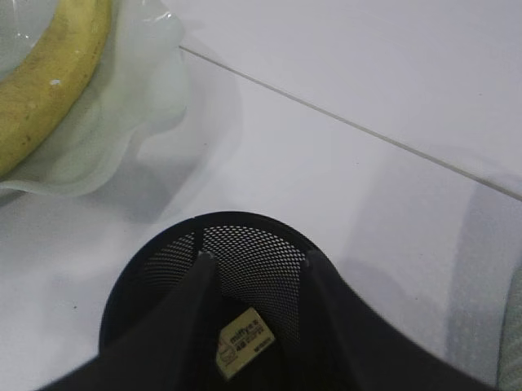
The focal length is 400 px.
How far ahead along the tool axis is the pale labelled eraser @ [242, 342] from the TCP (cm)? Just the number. 5.6
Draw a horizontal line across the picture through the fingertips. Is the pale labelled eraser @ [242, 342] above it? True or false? False
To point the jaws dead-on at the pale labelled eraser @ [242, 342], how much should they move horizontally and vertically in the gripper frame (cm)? 0.8 to the left / 9.1 down
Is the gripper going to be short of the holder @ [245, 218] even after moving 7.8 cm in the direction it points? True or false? False
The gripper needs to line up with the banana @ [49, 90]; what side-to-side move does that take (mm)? 133 to the left
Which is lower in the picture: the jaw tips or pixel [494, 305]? Pixel [494, 305]
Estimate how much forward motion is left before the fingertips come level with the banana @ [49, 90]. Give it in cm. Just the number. 16.7
